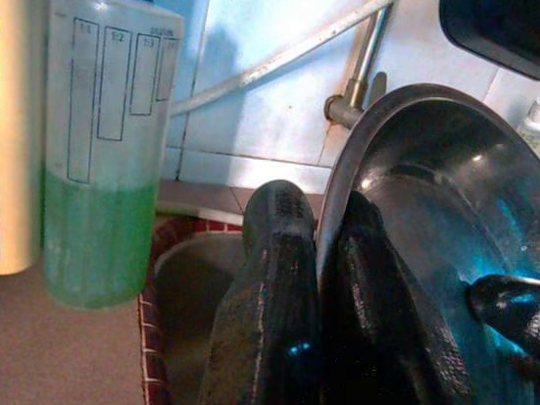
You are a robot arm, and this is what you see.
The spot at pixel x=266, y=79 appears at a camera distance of 40.9 cm.
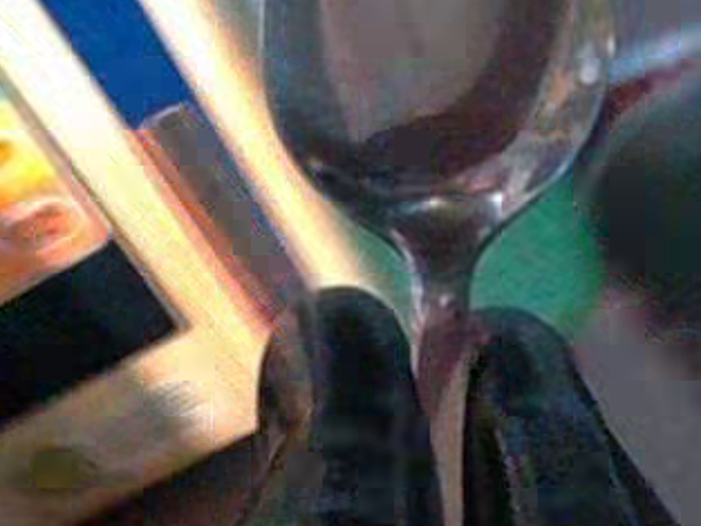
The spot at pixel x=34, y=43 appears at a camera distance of 19.1 cm.
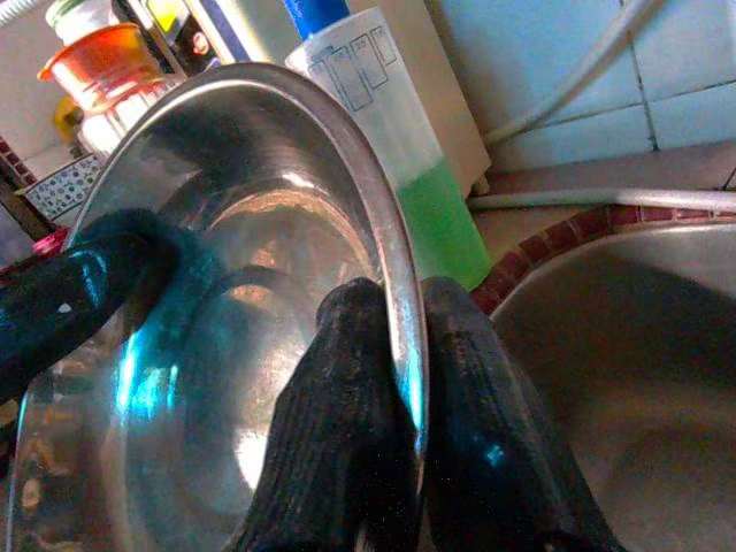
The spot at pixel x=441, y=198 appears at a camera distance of 27.5 cm.
